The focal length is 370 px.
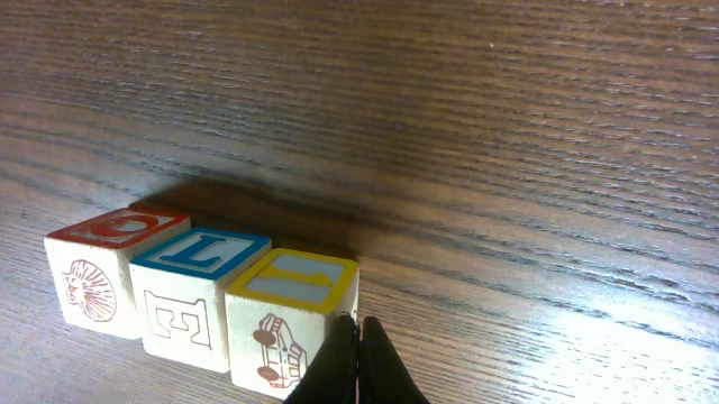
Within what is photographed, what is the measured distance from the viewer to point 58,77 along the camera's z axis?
12.7 cm

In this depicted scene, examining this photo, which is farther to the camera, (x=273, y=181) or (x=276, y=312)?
(x=273, y=181)

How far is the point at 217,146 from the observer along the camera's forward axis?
4.63 inches

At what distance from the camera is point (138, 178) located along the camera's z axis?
13.0cm

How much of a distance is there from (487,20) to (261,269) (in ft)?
0.29

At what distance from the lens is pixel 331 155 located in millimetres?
108

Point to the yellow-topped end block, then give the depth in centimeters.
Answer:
(285,309), 8.9 centimeters

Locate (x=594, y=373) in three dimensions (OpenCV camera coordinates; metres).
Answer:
(0.069, 0.050, 0.105)

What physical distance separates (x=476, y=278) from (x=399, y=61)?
65 mm

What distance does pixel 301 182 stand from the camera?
0.370 feet

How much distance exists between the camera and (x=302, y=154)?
0.11 metres

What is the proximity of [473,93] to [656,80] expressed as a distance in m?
0.04

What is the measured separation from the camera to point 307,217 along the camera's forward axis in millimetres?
116

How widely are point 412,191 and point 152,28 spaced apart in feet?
0.31

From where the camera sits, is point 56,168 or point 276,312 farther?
point 56,168

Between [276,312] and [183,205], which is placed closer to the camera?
[276,312]

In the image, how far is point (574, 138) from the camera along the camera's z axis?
9.0 cm

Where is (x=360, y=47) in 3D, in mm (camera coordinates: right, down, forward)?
(1, -41, 97)
